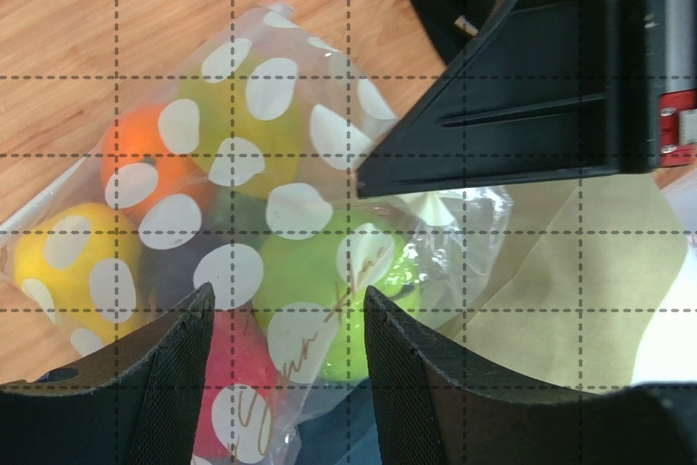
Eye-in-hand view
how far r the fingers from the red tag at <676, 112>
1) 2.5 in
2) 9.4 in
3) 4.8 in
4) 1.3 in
3

